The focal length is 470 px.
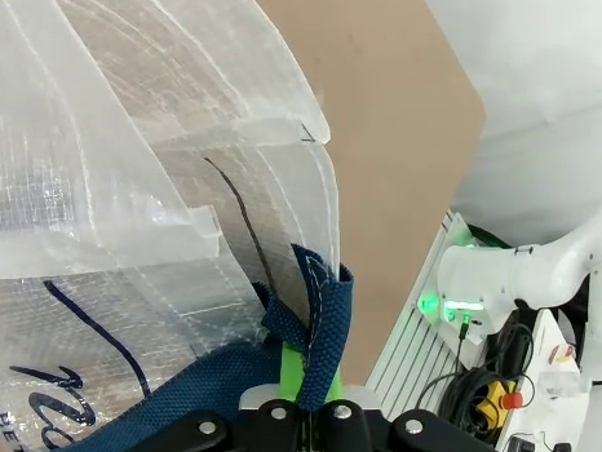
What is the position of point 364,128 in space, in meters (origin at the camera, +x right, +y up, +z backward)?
(0.076, 0.117, -0.553)

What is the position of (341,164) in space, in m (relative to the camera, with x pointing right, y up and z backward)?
(0.045, 0.068, -0.519)

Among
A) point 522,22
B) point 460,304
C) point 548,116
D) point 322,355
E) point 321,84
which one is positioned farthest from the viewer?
point 548,116

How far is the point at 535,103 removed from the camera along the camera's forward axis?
931 millimetres

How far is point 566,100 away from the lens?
882 mm

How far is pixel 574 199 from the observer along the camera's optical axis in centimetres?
105.7

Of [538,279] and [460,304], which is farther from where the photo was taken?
[460,304]

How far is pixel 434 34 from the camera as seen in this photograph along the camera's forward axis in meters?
0.693

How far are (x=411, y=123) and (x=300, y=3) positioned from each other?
0.741 feet

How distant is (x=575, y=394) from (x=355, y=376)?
0.672 m

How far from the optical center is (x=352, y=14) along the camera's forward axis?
1.831 ft

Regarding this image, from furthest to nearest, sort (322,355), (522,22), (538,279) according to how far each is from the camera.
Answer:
(522,22) > (538,279) > (322,355)

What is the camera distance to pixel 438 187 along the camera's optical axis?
65.5cm

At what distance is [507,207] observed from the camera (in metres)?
1.192

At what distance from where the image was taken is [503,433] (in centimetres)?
71.1

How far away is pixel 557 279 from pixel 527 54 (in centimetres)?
53.0

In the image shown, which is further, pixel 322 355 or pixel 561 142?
pixel 561 142

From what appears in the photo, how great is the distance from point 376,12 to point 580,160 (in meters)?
0.686

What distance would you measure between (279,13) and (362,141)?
178 millimetres

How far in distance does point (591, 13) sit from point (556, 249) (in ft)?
1.640

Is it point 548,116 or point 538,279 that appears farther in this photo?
point 548,116

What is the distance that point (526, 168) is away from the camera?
42.07 inches

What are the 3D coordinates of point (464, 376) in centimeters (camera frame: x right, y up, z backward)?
(27.0, -25.3, -72.5)
